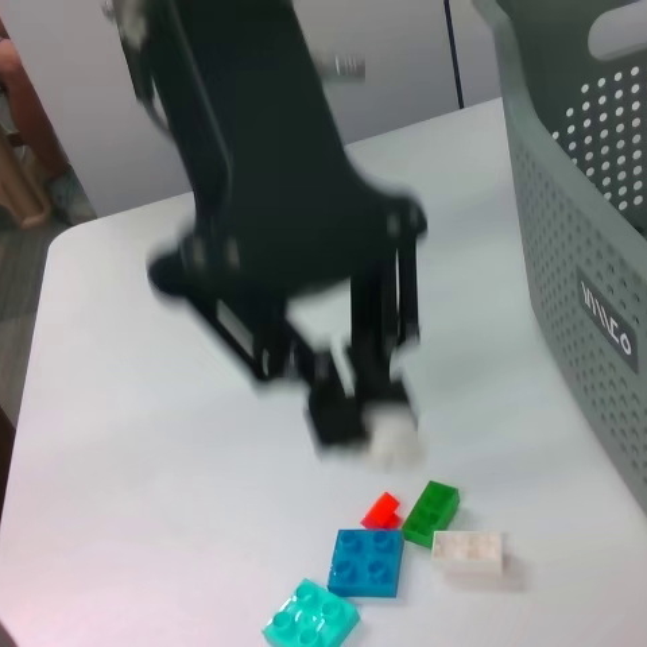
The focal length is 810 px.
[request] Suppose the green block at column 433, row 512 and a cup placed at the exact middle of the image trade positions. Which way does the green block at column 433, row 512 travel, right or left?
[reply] Left.
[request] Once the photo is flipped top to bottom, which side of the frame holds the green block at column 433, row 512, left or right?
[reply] Right.
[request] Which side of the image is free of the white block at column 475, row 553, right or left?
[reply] Left.
